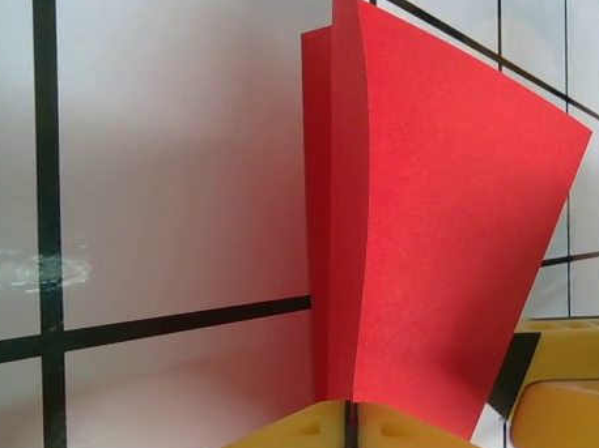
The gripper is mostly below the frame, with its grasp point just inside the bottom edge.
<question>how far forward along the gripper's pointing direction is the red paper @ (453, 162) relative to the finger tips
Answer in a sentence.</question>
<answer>Looking down the gripper's axis, the fingertips are behind the red paper @ (453, 162) by 0.051m.</answer>
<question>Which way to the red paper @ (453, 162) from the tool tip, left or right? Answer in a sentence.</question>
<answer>From the hand's current position, the red paper @ (453, 162) is to the right.</answer>
